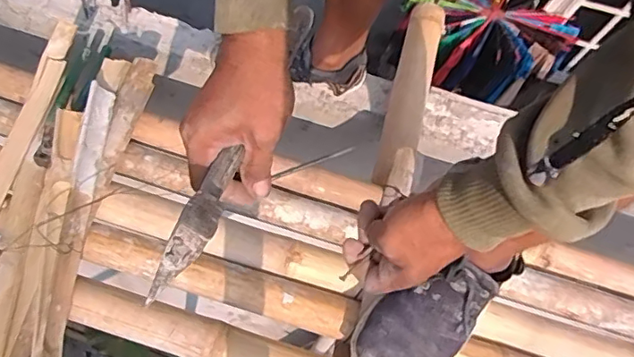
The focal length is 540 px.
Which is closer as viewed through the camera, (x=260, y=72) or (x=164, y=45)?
(x=260, y=72)

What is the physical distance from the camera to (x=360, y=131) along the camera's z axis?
1.15 m

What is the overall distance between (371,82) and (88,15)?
22.87 inches

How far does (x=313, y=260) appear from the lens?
77.8 cm

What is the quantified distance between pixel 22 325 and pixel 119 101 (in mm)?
342

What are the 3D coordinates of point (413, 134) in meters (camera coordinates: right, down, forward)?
(0.161, -0.078, 1.001)

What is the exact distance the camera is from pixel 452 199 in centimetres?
41.7

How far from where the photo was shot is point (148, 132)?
0.80m

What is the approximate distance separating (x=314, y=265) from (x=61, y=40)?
1.682 ft

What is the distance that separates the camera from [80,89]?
0.81 metres

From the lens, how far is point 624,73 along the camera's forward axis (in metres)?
0.36

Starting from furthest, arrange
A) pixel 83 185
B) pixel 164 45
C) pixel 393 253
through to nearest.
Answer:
pixel 164 45, pixel 83 185, pixel 393 253

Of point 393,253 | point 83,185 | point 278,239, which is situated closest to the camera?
point 393,253

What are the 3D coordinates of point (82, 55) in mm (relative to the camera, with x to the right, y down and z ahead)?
(-382, -201, 818)

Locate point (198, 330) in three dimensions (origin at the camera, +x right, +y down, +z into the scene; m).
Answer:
(-0.160, 0.202, 0.698)

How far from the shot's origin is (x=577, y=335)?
81.7 centimetres

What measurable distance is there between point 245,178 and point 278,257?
344 mm

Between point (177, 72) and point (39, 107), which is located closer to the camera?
point (39, 107)

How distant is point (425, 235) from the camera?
0.43 meters

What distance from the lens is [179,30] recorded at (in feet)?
3.47

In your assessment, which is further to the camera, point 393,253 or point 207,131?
point 393,253

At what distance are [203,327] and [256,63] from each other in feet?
1.41

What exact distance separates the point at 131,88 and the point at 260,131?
45.2 centimetres
